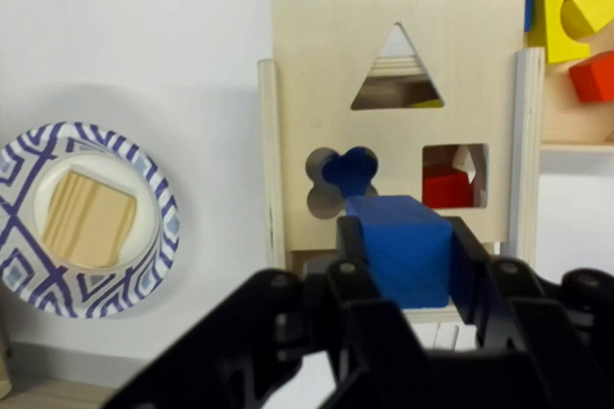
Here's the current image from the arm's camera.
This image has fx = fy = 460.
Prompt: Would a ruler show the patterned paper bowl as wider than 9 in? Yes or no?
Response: no

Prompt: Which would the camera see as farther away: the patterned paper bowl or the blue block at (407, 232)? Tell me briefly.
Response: The farther one is the patterned paper bowl.

